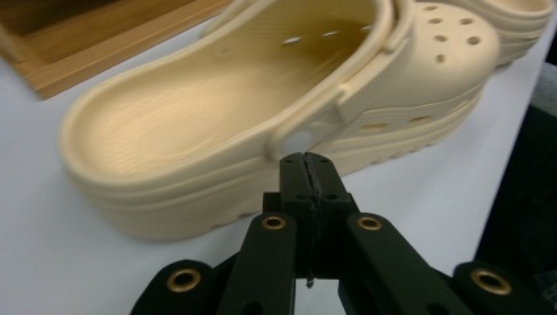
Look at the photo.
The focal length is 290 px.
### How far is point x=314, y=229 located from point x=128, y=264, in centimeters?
11.4 cm

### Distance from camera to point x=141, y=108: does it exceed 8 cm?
yes

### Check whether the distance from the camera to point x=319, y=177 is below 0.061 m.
no

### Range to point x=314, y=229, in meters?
0.079 m

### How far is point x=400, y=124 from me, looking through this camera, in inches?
6.3 in

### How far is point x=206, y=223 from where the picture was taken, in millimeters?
147 mm

